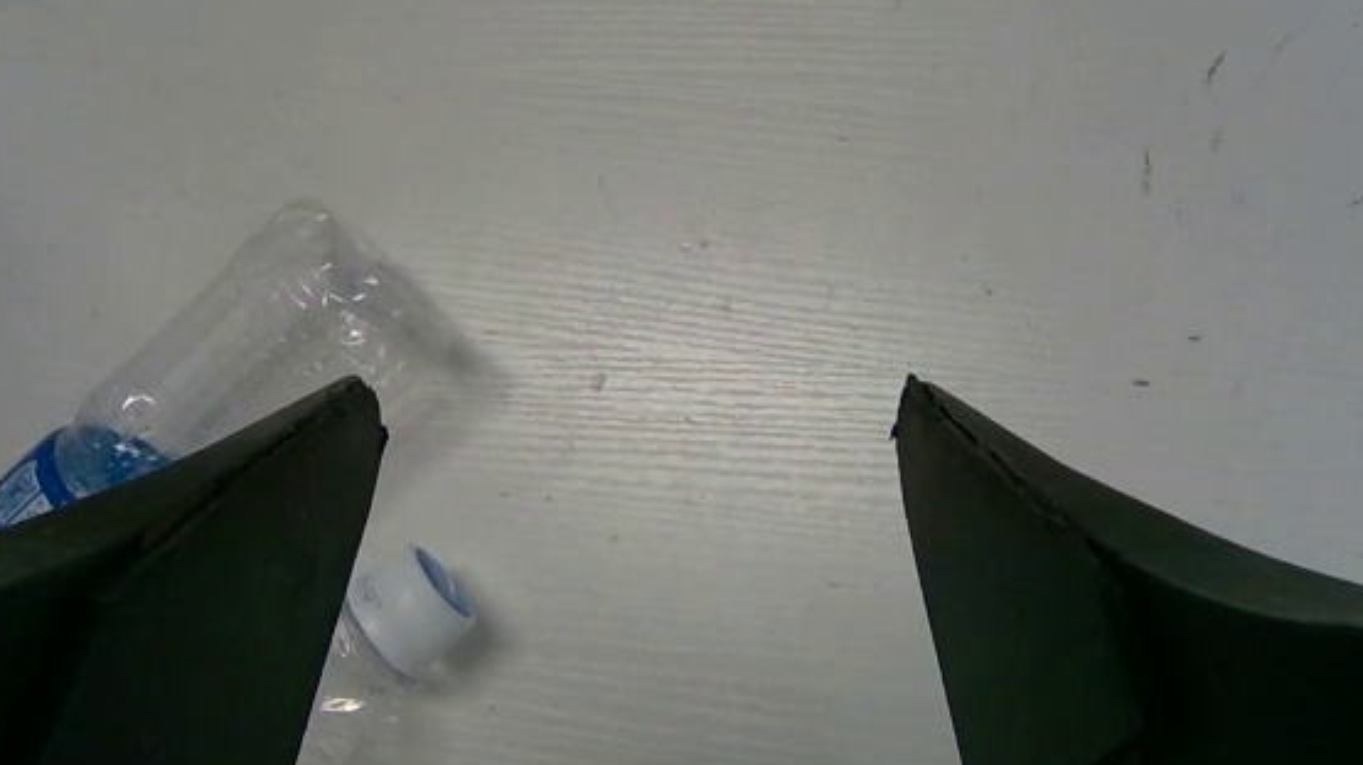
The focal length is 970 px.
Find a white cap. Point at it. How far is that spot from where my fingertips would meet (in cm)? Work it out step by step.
Where the fingertips would meet: at (636, 405), depth ≈ 14.9 cm
White cap: at (412, 611), depth ≈ 25.4 cm
Forward = object depth − fingertip depth = 25.4 − 14.9 = 10.5 cm
Right of the fingertips ≈ -6.4 cm
Down from the fingertips ≈ 6.6 cm
Distance = √(forward² + right² + down²) = √(10.5² + (-6.4)² + 6.6²) = 14.0 cm
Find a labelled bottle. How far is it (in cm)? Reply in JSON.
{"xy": [234, 345], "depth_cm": 32.2}
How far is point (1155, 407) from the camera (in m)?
0.285
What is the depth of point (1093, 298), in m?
0.296
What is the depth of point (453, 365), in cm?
31.3
